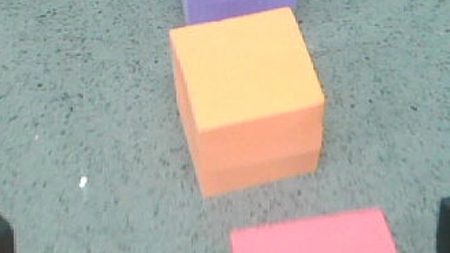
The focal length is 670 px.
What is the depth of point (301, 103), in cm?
28.5
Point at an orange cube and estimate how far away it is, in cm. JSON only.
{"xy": [250, 100], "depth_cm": 28.6}
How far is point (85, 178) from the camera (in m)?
0.335
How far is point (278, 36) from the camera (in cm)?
30.8
